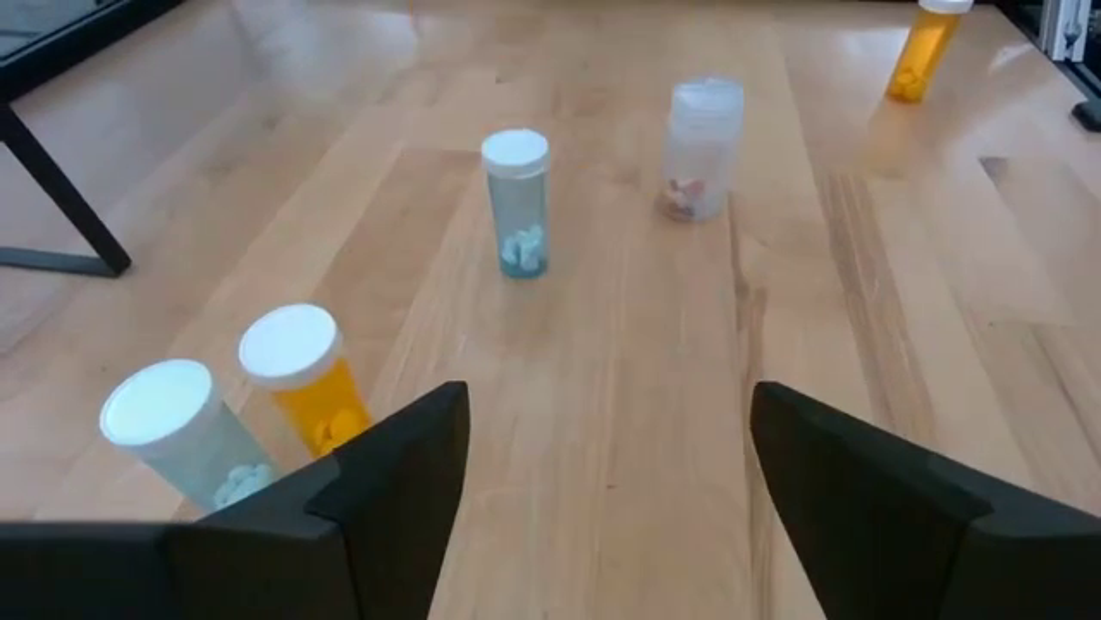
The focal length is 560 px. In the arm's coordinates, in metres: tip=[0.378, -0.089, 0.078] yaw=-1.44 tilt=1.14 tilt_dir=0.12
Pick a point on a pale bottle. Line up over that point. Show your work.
Pale bottle: pixel (181, 429)
Spot straight below the gripper: (584, 573)
Gap right in the image ≈ -0.101 m
Gap up in the image ≈ 0.011 m
Image right, in the arm's axes = (cos(yaw), sin(yaw)) = (cos(-1.44), sin(-1.44)) = (0.130, -0.991)
Image up, in the arm's axes = (-sin(yaw), cos(yaw)) = (0.991, 0.130)
Move = gap right × image right + gap up × image up = -0.101 × (0.130, -0.991) + 0.011 × (0.991, 0.130) = (-0.002, 0.102) m
New position = tip + move = (0.378, -0.089) + (-0.002, 0.102) = (0.376, 0.013) m
Distance to move = √((-0.002)² + 0.102²) = 0.102 m
Lined up to begin with (within 0.02 m)? 0.102 ≥ 0.02, so no
